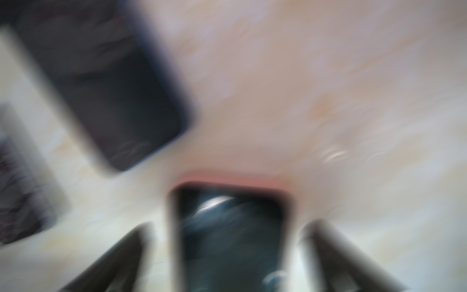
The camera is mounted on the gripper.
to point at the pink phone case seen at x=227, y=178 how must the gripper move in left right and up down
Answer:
Left: 0.001m, then up: 0.024m.
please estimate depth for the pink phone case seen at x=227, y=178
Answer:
0.099m.
